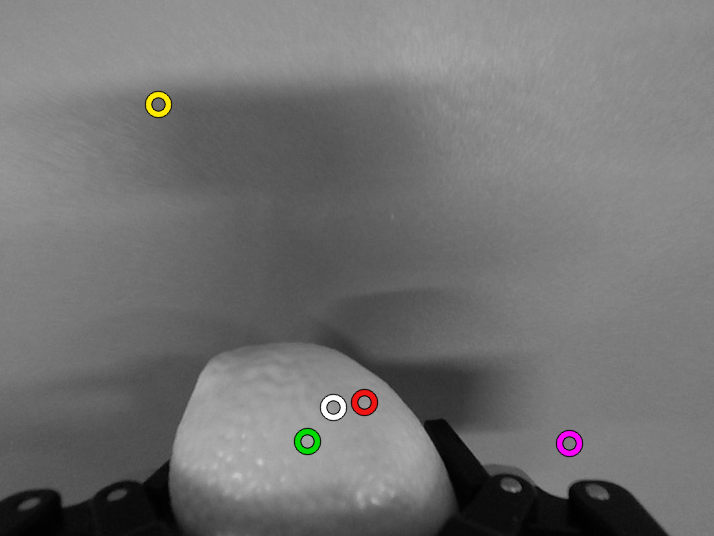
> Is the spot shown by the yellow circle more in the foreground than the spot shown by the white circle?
no
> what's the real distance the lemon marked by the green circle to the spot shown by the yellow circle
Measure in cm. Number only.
11.8
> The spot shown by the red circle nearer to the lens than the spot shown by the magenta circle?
yes
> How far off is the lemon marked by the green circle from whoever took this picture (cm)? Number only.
10.2
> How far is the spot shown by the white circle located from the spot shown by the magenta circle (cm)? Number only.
12.1
